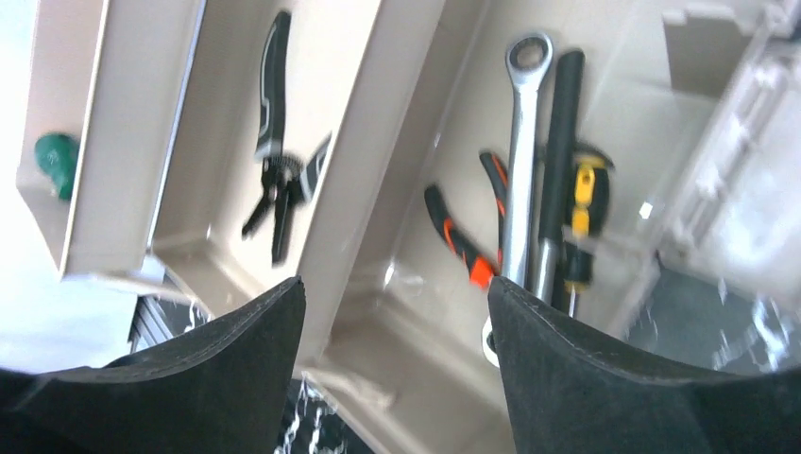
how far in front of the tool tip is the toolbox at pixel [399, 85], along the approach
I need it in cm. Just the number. 11.5
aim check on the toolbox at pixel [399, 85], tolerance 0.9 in yes
